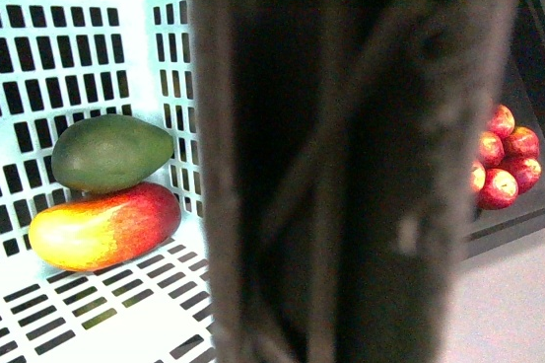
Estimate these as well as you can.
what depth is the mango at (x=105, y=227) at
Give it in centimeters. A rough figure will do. 28 cm.
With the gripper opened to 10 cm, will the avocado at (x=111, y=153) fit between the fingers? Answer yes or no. Yes.
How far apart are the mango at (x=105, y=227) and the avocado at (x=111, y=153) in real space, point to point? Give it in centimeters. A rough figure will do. 5 cm.
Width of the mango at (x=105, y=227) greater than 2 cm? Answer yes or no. Yes.
